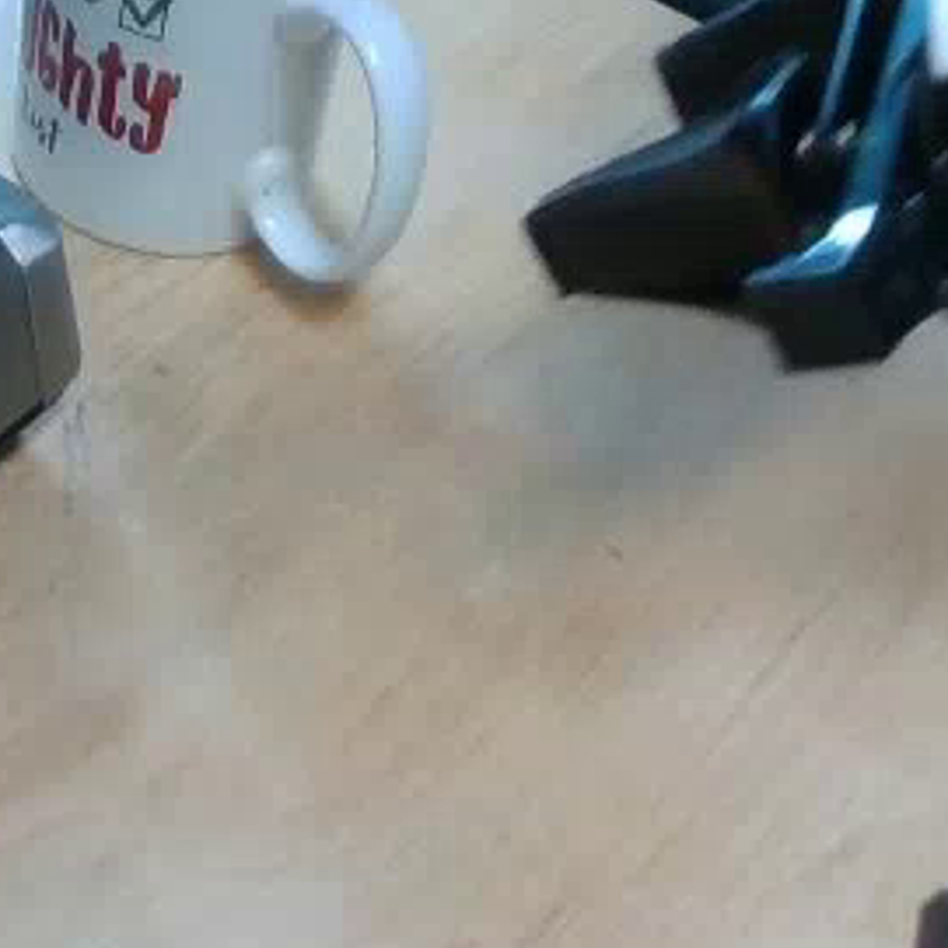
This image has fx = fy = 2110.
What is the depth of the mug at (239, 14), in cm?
50.4
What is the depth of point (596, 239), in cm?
42.9
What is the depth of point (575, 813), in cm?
44.1
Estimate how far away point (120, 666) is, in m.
0.448
